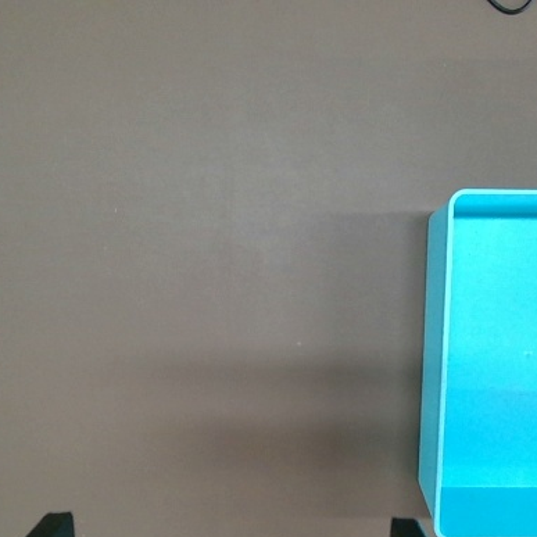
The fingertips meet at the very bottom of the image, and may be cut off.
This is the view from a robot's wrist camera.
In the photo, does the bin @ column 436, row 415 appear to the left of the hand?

no

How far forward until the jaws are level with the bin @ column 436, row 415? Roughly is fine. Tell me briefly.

About 336 millimeters.

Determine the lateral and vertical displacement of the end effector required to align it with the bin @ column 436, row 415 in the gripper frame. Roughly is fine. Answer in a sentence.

It's 168 millimeters right and 55 millimeters down in the gripper's frame.

